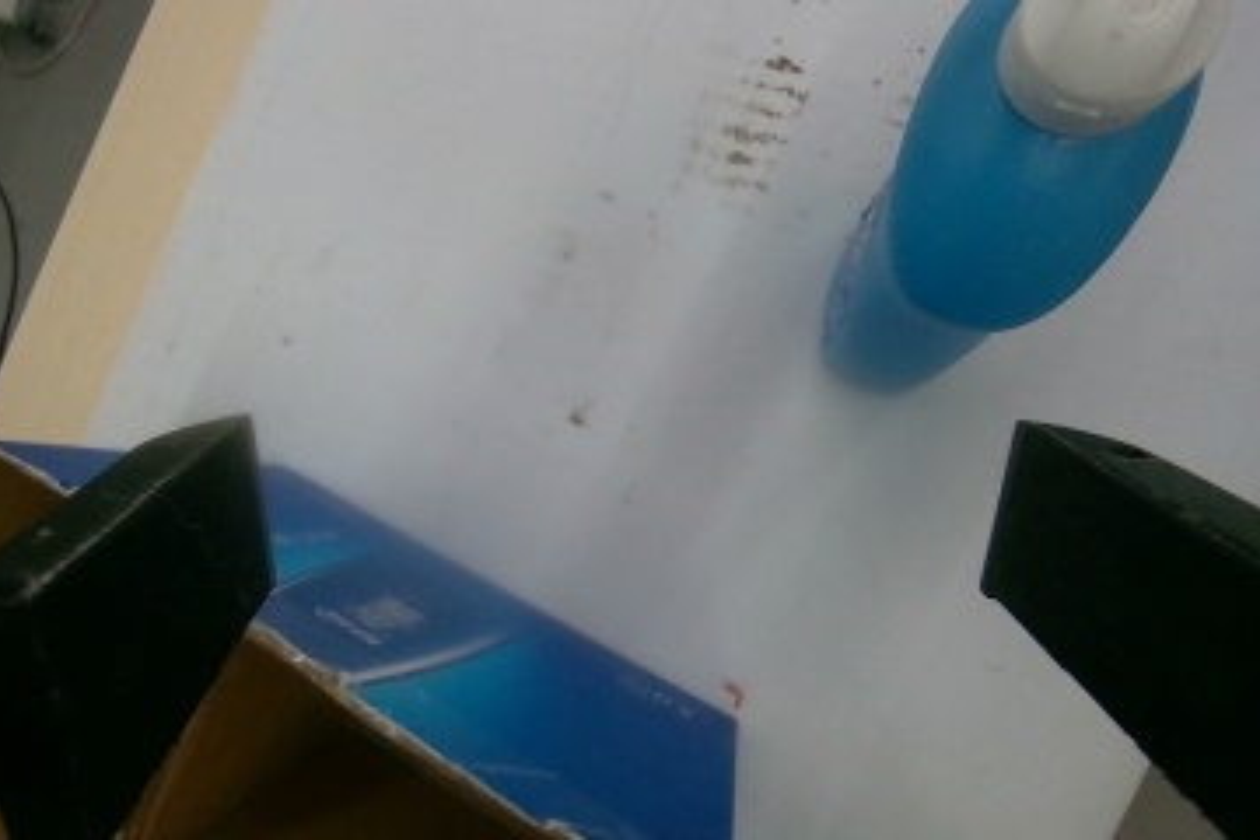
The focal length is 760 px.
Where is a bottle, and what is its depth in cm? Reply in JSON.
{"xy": [1058, 96], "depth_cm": 13.8}
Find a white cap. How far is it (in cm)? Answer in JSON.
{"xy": [1097, 57], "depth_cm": 13.2}
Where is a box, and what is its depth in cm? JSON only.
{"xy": [418, 712], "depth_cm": 19.9}
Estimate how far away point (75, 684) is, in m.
0.062
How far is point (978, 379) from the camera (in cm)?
30.7
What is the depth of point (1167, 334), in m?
0.293
